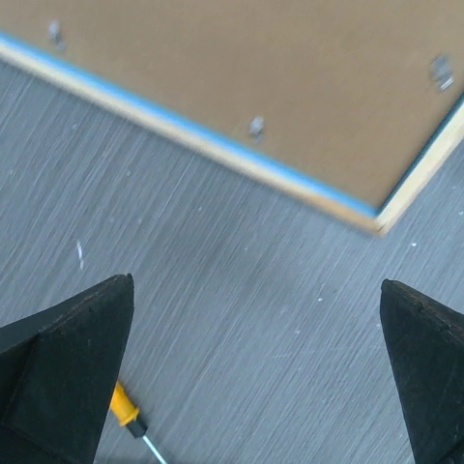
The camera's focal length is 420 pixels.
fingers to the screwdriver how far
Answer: 27.2 cm.
